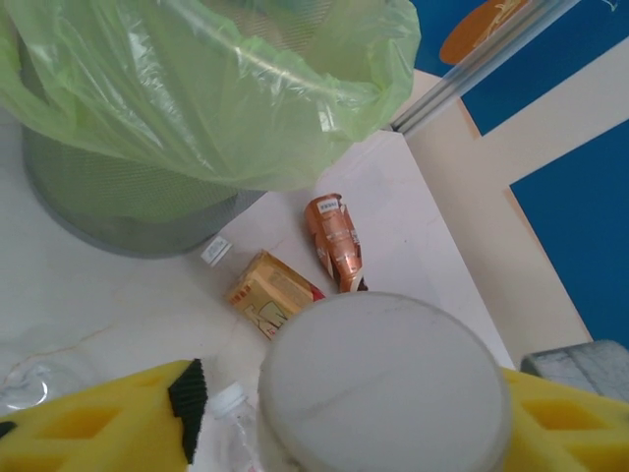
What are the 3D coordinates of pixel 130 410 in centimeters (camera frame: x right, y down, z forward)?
(-3.3, 3.1, 6.8)

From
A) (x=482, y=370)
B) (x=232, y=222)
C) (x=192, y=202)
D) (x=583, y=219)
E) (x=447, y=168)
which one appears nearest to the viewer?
(x=482, y=370)

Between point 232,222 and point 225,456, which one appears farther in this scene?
point 232,222

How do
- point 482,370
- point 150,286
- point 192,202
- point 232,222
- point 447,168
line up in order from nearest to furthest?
point 482,370 < point 192,202 < point 150,286 < point 232,222 < point 447,168

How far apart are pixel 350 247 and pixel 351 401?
0.43m

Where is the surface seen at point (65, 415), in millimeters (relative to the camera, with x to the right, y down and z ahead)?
(-44, 32, 67)

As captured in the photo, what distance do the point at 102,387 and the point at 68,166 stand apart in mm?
255

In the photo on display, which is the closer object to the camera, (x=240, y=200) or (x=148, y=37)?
(x=148, y=37)

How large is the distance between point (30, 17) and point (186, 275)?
0.28 meters

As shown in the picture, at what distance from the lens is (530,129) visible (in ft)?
2.27

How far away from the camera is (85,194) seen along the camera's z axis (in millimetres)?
293

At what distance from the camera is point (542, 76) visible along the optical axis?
0.67 m

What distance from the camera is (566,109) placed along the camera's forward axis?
64.9 centimetres

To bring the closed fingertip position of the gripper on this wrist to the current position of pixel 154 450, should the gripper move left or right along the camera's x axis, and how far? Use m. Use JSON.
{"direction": "left", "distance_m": 0.030}

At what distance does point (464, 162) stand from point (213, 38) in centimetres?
71.8

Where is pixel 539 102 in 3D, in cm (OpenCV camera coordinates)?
(39.6, -23.4, 67.7)

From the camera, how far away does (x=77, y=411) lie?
0.07m

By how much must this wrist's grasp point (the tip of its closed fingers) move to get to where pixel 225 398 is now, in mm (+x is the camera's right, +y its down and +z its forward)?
(-78, 104, 234)

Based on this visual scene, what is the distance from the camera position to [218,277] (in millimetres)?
425

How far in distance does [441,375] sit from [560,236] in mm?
723

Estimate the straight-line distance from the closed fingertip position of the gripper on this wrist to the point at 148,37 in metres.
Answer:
0.15

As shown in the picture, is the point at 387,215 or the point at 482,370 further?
the point at 387,215

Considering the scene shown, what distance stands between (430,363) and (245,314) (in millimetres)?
345

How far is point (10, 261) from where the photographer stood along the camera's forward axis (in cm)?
31.8

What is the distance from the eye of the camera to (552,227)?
67.6 cm

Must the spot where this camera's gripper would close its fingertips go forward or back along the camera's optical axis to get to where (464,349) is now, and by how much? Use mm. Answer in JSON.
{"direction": "back", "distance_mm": 19}

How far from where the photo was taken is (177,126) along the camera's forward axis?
190 mm
